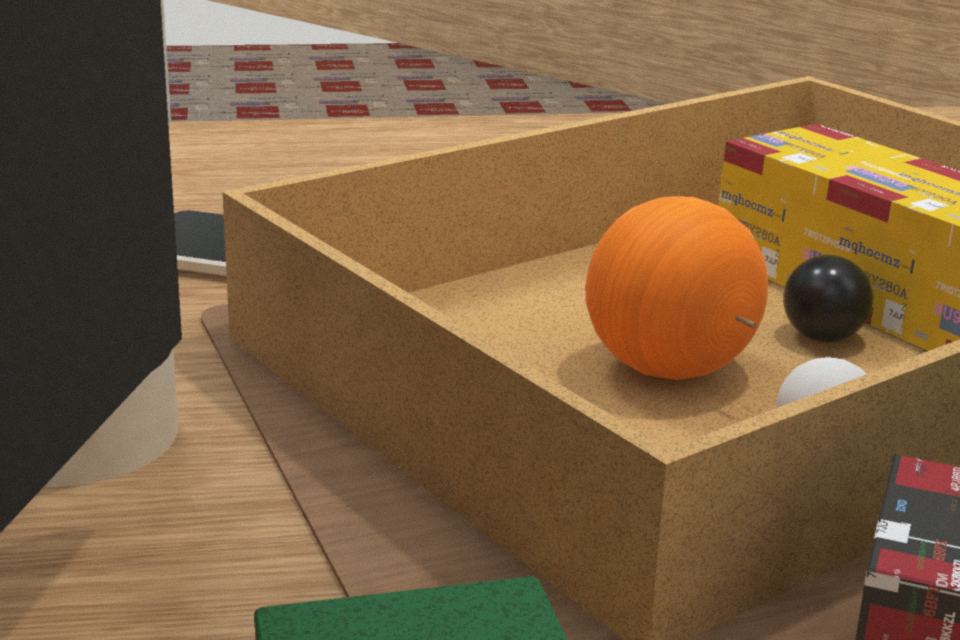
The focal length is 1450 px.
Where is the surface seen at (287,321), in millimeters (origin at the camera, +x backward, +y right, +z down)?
(-650, -86, 1)

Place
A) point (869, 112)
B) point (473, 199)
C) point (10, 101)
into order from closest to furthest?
point (10, 101), point (473, 199), point (869, 112)

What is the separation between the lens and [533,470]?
20.40 inches

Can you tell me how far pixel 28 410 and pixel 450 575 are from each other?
170mm

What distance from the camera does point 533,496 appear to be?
1.712 feet

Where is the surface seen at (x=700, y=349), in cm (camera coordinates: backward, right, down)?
(-63.4, 9.6, 1.3)

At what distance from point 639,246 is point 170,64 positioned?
170.68 inches

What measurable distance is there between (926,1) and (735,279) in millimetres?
3552

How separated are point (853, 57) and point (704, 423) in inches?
144.14

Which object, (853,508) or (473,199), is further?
(473,199)

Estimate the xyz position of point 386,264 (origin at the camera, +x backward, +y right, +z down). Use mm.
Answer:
(-739, -48, -28)

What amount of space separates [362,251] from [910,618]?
37.2cm

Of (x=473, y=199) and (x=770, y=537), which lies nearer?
(x=770, y=537)

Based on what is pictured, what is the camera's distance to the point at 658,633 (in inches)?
19.16

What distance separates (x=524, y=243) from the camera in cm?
79.1

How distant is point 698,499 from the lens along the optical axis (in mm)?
474

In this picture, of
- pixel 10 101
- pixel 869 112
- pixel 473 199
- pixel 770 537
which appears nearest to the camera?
pixel 10 101

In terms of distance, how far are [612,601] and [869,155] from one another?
36.8 cm

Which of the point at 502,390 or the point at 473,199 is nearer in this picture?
the point at 502,390

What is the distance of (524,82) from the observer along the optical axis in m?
4.67

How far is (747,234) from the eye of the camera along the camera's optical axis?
25.39 inches

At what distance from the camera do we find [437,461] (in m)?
0.57

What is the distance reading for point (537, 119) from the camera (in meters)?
1.06
